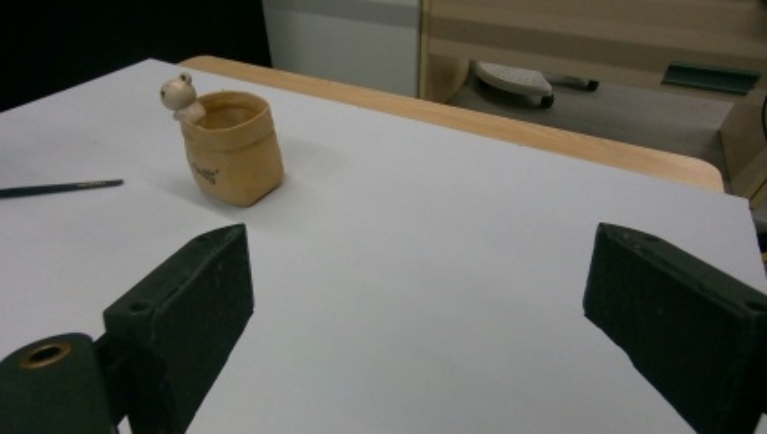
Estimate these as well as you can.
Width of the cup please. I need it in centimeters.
About 7.6 cm, judging by the image.
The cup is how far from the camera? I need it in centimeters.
It's about 30.5 cm away.
